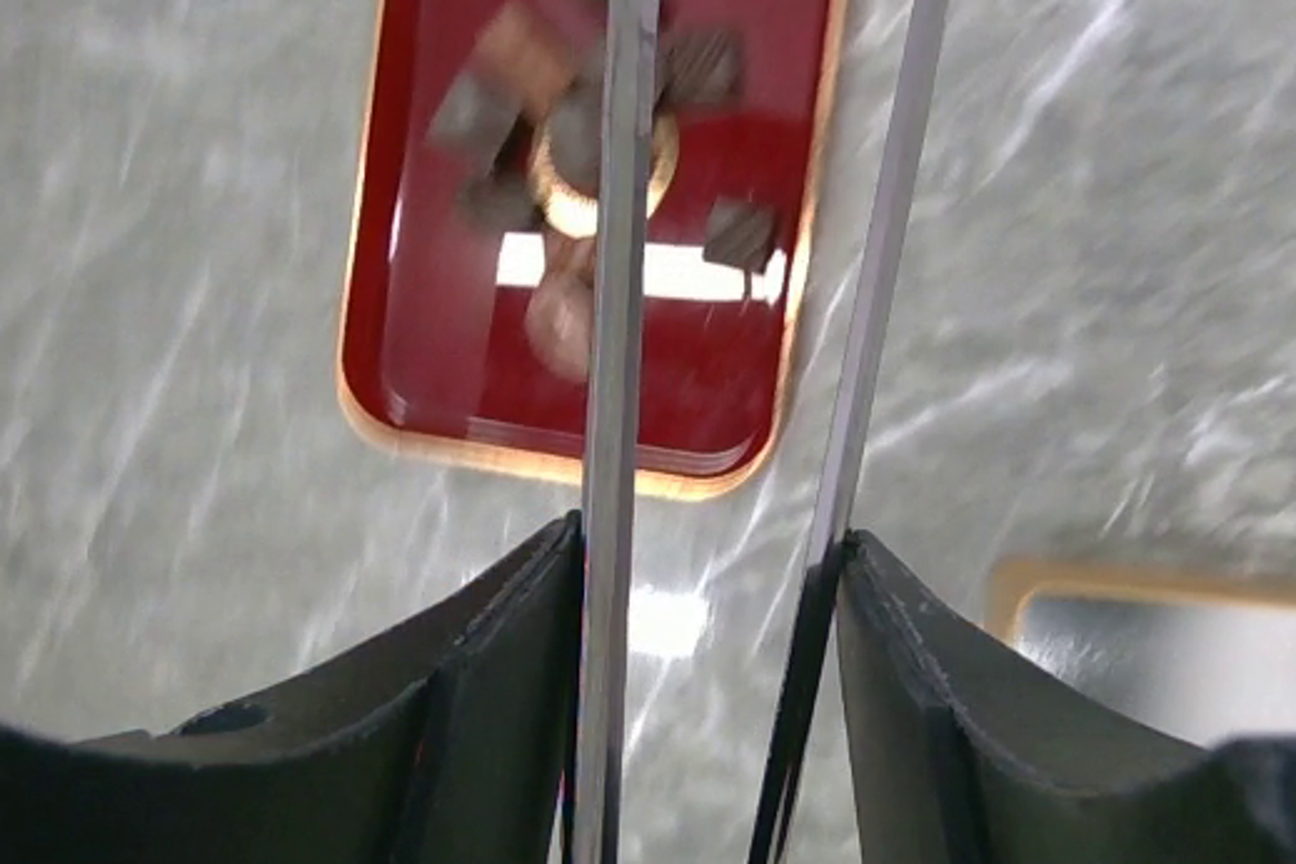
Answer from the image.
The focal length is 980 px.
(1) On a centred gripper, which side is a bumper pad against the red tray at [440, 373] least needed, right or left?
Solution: right
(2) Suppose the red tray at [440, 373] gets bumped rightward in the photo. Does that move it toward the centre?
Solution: yes
